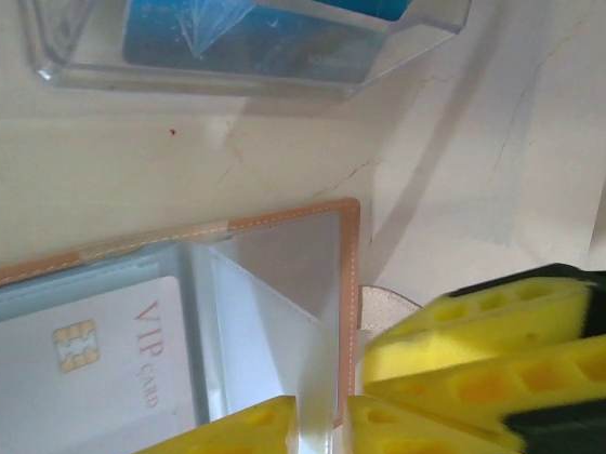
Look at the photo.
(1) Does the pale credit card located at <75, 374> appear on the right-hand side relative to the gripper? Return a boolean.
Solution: False
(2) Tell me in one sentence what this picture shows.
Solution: The picture shows yellow gripper fingers over an open card holder containing a white VIP card, with a clear plastic container nearby.
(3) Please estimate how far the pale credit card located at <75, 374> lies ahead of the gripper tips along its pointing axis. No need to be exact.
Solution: About 8 mm
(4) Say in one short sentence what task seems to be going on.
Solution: The gripper seems to be handling the clear sleeves of an open card holder, perhaps to turn a page or to move a card.
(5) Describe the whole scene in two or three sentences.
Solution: A card holder with brown stitched edges lies open on a pale, creased surface, with a white card marked "VIP CARD" in one of its clear sleeves. Above it is a clear plastic container with something blue inside. Yellow gripper fingers with black parts reach in from the bottom and right.
